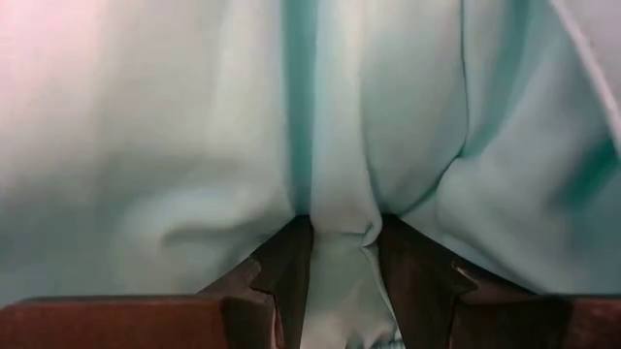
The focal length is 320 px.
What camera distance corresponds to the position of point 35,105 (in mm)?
88

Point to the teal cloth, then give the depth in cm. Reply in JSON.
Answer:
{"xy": [339, 218], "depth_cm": 10.0}

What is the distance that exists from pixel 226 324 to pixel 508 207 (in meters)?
0.09

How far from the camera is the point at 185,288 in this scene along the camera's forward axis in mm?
105

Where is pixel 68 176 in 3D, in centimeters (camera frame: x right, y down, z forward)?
(-7.4, 0.0, 9.4)

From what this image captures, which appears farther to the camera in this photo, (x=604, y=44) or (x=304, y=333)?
(x=304, y=333)

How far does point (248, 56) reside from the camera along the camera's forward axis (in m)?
0.09

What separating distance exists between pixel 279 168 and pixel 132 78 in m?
0.05

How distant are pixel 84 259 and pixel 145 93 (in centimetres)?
6.0

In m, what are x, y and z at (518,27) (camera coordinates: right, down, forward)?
(0.056, -0.041, 0.085)

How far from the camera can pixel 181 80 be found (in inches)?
3.51

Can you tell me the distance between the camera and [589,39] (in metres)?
0.08

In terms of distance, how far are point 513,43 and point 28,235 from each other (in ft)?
0.51

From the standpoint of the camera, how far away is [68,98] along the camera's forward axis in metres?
0.09

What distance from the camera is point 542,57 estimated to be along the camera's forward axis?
0.09 meters

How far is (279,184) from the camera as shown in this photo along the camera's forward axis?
97 mm
